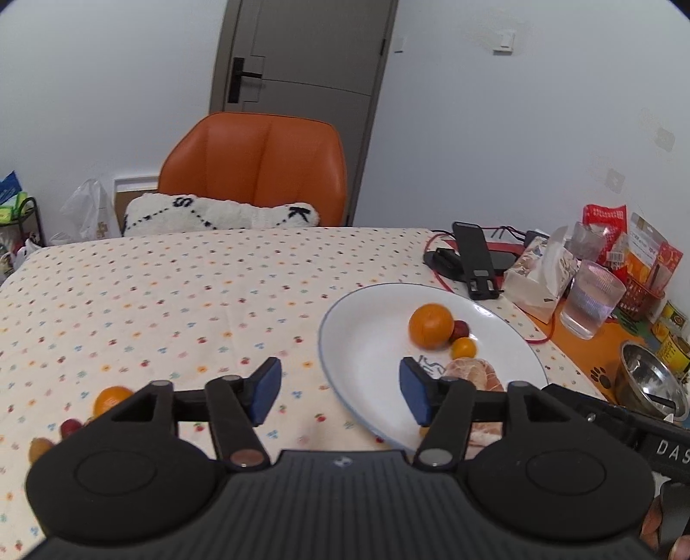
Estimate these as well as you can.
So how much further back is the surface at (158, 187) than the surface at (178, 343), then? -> 41.4 cm
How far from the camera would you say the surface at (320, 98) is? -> 145.9 cm
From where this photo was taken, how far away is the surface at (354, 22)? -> 125.1 cm
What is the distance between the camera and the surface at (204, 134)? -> 68.6 cm
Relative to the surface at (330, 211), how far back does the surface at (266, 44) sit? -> 50.4 cm
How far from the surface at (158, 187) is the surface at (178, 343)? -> 59.5 cm
